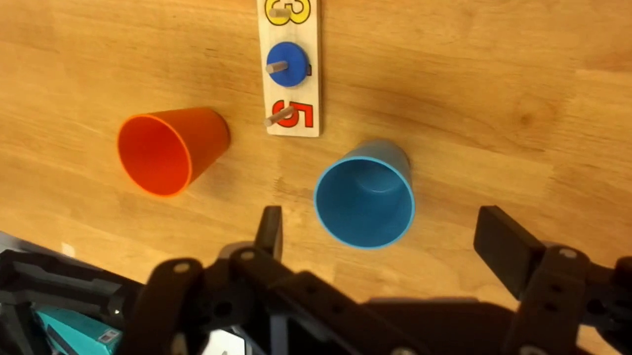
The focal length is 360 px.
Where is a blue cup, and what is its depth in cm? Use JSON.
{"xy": [363, 194], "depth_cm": 34.5}
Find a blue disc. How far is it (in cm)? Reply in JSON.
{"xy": [286, 52], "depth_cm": 31.6}
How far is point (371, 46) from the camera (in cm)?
30.8
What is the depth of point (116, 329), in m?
0.917
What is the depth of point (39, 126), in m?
0.467
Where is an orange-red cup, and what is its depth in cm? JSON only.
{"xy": [165, 166], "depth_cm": 36.9}
